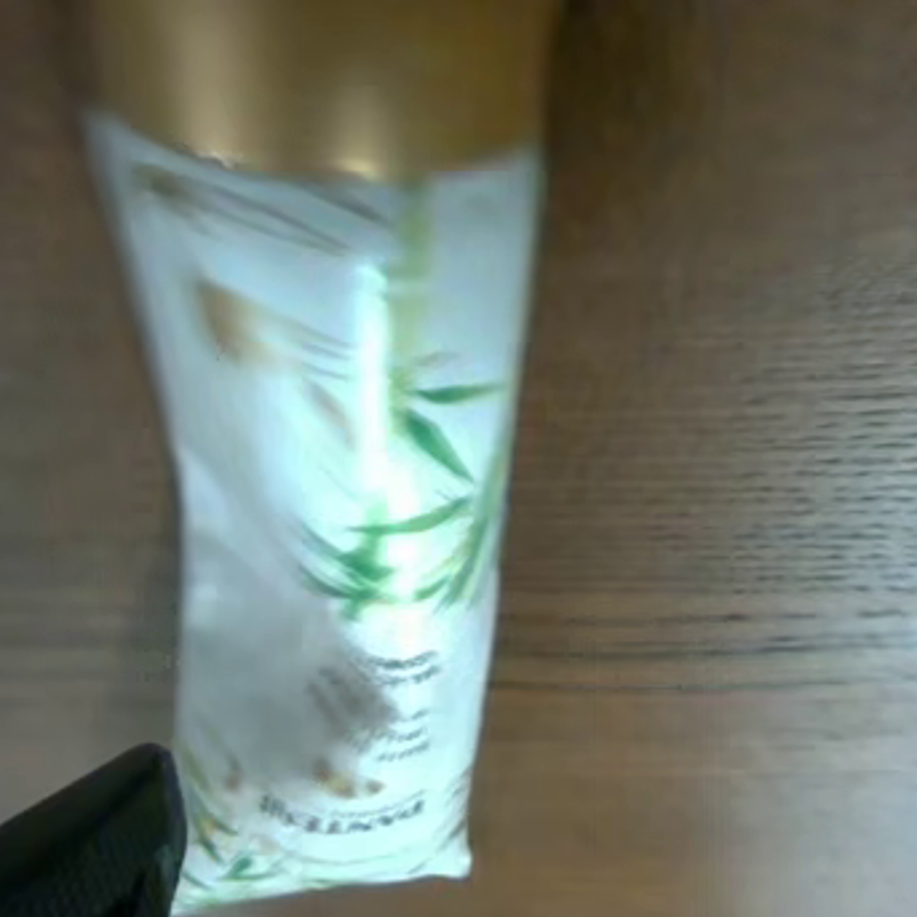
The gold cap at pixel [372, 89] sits 3.7 inches from the gripper's fingertips.
